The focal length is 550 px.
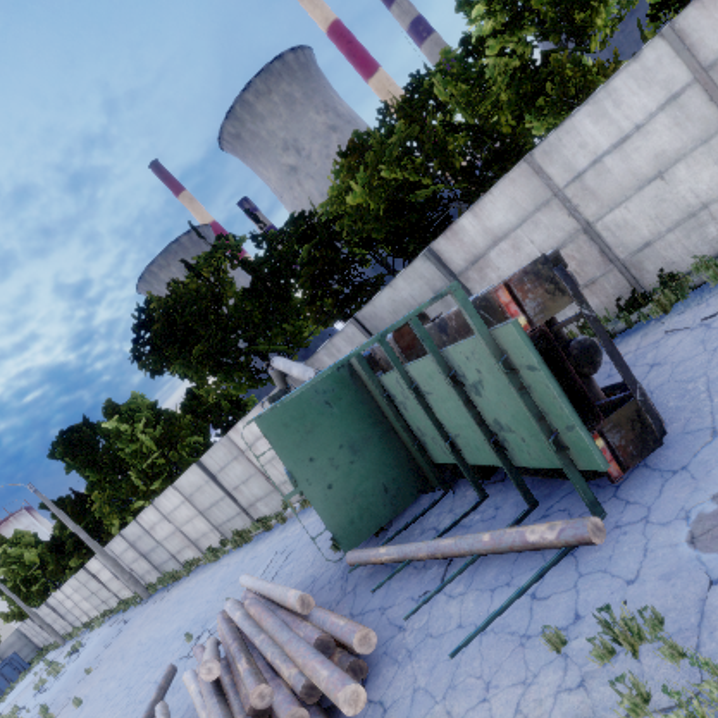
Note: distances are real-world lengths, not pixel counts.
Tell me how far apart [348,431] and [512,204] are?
5.73 m

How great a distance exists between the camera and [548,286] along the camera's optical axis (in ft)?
22.1

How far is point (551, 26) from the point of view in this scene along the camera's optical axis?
1112 cm

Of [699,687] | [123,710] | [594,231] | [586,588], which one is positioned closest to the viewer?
[699,687]

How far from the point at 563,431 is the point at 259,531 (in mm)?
17094

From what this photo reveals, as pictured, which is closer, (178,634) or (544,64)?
(544,64)

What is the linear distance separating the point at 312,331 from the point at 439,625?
1623 centimetres

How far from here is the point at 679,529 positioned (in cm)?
556

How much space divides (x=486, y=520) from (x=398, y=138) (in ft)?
28.2

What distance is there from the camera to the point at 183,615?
1966 cm

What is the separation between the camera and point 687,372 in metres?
7.87

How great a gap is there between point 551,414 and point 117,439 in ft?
85.4

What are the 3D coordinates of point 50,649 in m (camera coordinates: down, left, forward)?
(27.28, 28.80, 49.47)

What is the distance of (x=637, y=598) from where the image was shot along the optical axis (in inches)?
203

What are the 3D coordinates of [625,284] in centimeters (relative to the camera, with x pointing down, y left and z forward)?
(-145, -538, 1129)

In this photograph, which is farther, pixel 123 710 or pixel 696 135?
pixel 123 710

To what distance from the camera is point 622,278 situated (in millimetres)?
11256

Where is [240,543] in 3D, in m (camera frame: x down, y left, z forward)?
(7.56, 4.85, 21.94)

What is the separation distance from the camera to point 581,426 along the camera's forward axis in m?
6.16

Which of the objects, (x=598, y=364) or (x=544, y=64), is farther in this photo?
(x=544, y=64)

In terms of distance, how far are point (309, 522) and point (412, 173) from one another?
1055 centimetres

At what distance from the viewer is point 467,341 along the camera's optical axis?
7104 mm

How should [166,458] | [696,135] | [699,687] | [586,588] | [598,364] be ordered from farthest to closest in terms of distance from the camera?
[166,458], [696,135], [598,364], [586,588], [699,687]
